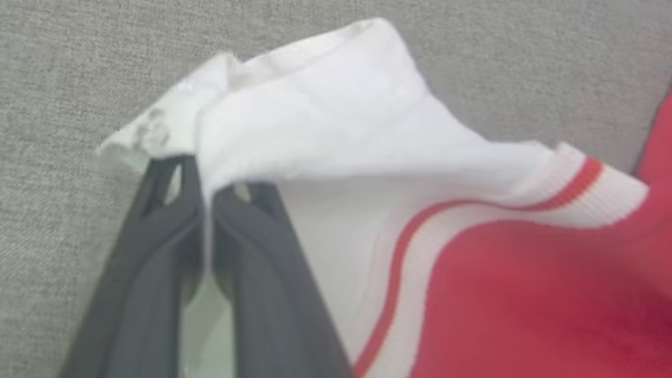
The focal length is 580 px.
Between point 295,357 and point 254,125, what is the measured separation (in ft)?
0.138

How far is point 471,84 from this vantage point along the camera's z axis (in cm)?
22.6

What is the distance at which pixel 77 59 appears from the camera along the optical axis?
0.167 meters

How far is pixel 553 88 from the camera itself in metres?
0.242

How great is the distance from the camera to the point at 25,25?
164mm

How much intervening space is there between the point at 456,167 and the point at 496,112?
0.120 metres

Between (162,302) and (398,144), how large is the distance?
0.057 m

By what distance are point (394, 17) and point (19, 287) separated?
16.1 centimetres

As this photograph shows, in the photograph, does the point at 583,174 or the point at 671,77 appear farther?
the point at 671,77

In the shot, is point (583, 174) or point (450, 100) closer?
point (583, 174)

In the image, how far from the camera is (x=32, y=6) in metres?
0.168

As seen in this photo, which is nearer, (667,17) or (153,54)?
(153,54)

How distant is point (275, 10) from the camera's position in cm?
20.5

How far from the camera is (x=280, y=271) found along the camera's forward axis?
74 millimetres

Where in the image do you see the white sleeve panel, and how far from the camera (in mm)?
(340, 103), 109 mm

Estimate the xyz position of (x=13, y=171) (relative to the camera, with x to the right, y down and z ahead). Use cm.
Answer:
(-8.8, -0.4, 14.8)

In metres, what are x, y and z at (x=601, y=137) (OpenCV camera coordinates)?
(0.100, -0.021, 0.240)

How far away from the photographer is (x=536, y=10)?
10.20 inches
